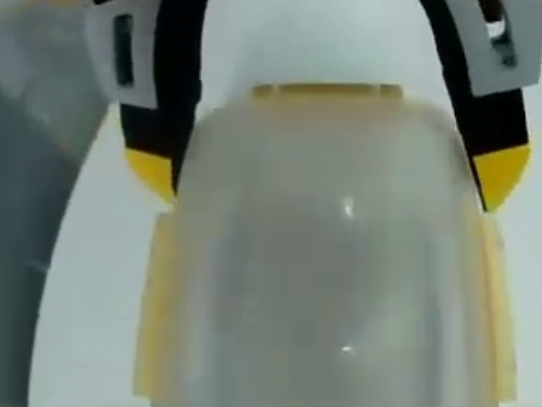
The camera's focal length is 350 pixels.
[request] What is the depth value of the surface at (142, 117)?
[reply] ~11.1 centimeters
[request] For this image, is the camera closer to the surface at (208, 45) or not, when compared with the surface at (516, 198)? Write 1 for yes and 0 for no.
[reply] 0
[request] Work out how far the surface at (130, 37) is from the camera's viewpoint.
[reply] ~9.2 centimeters
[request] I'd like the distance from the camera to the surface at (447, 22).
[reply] ~7.0 centimeters
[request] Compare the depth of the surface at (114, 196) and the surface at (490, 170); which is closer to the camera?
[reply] The surface at (490, 170)
